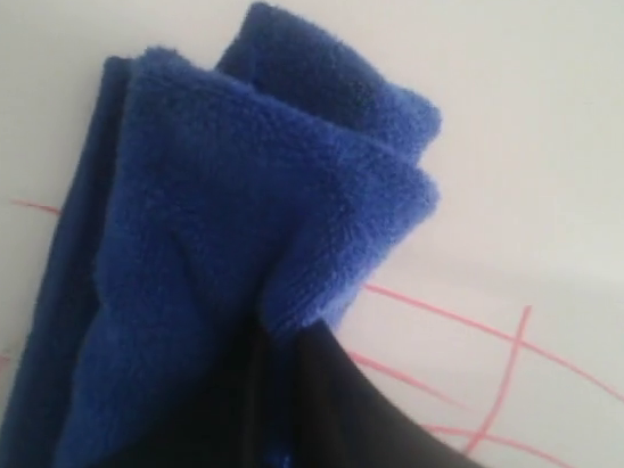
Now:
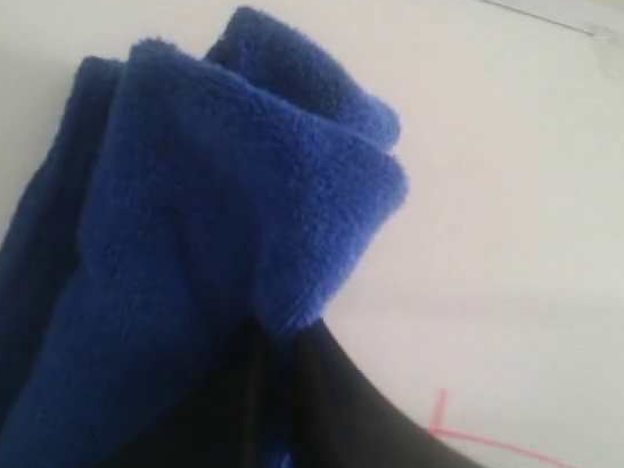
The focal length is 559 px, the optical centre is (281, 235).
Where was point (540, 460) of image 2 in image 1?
[616, 402]
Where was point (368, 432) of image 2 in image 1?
on the gripper
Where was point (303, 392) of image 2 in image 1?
on the gripper
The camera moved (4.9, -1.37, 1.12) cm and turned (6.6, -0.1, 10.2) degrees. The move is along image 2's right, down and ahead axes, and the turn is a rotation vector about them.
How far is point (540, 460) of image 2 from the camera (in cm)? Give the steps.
In image 1: (616, 402)
Lens distortion: small
Without the rotation = (616, 402) rotated by (-6.6, 0.1, -10.2) degrees = (660, 409)
Parallax in x = 660 - 540 = 120 px
Pixels from centre = 660 - 281 = 379 px
Depth = (focal length × move right - pixels from centre × move ahead) / parallax = (559 × 4.9 - 379 × 1.12) / 120 = (2739.1 - 424.48) / 120 = 2314.62 / 120 = 19.3 cm
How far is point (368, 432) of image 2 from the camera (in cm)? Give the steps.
In image 1: it moves with the camera, so can't triangulate
Depth ≈ 7.3 cm
